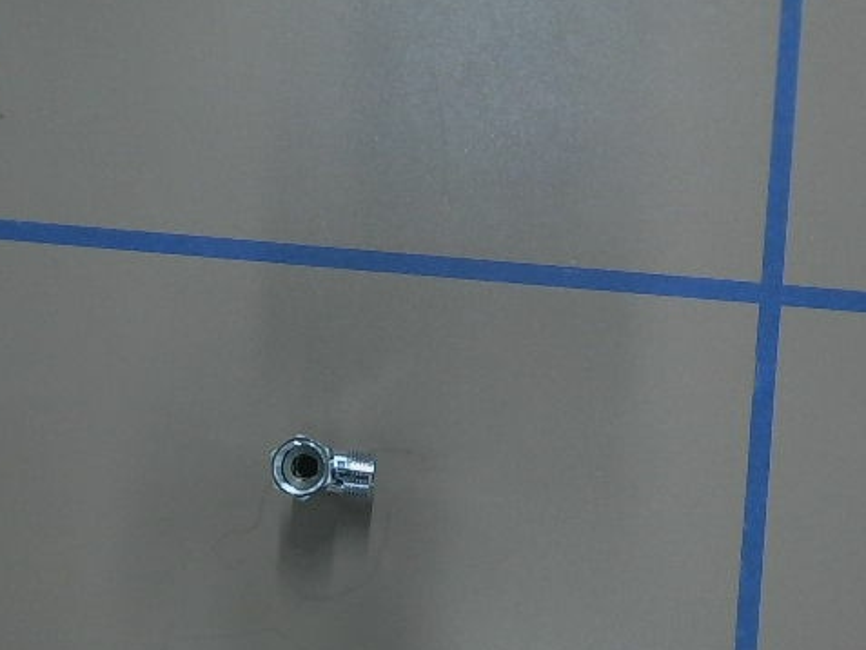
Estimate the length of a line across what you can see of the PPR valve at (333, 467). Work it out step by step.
Real size: about 4.5 cm
Opposite edges: (271, 467), (374, 467)
Size in the image = 374 - 271 = 103 px
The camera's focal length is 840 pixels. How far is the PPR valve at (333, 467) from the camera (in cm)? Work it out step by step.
Distance = focal length * real size / size in the image = 840 * 4.5 / 103 = 36.7 cm
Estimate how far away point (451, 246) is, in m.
0.40
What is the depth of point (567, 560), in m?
0.39
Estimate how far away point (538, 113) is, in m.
0.41
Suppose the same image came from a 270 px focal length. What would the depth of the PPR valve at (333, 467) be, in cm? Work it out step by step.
Distance = focal length * real size / size in the image = 270 * 4.5 / 103 = 11.8 cm
